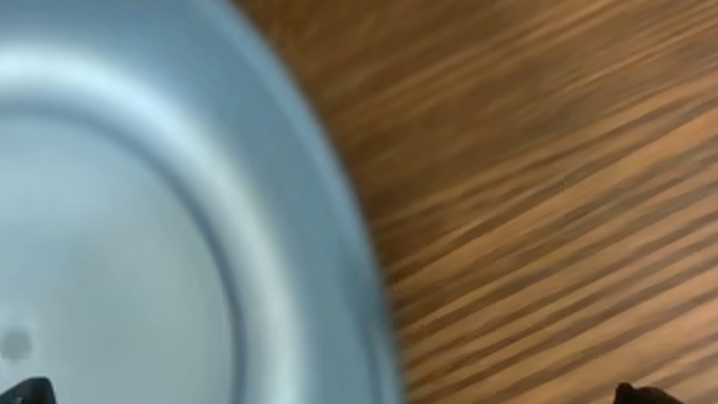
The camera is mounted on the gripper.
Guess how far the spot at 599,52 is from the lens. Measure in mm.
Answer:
141
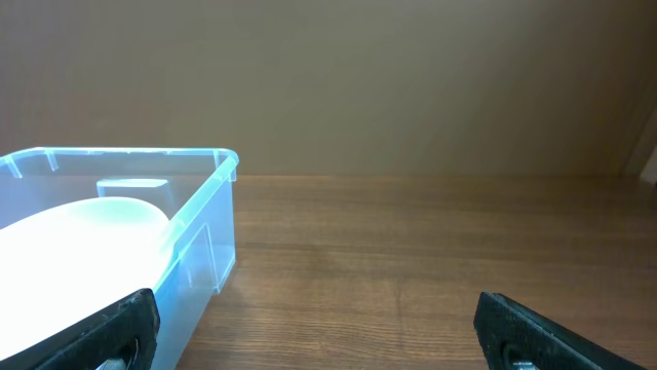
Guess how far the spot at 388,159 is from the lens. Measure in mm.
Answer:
630
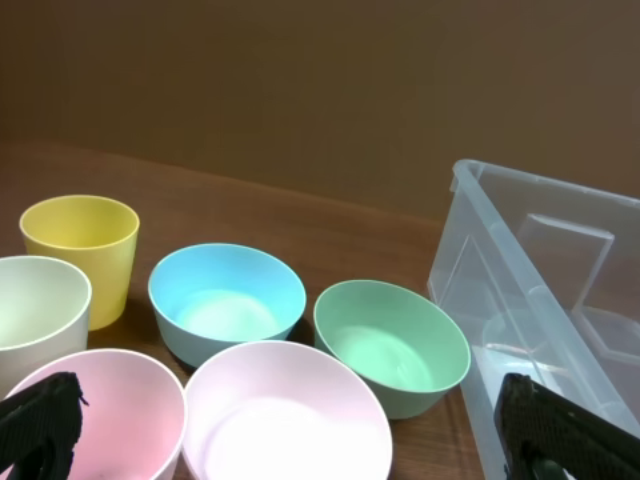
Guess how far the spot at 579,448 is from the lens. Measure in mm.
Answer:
72
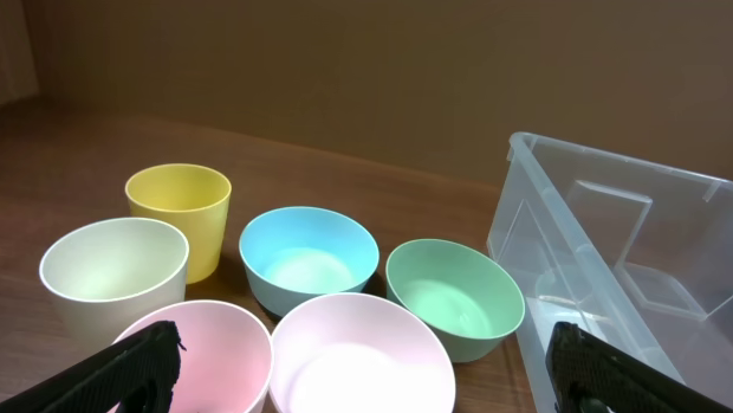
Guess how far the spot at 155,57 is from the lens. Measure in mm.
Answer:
573
